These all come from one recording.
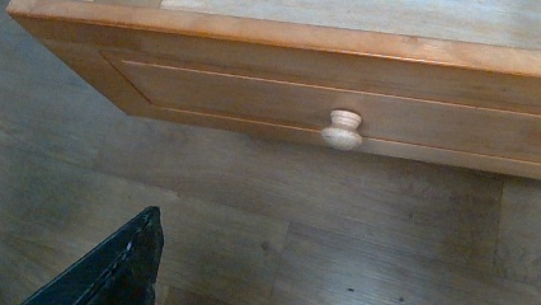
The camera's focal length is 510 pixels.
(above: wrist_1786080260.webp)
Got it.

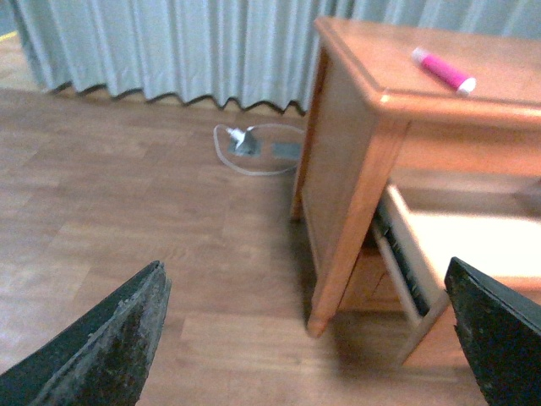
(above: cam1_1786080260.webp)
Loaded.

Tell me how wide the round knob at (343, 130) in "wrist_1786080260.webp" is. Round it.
Close to 2cm.

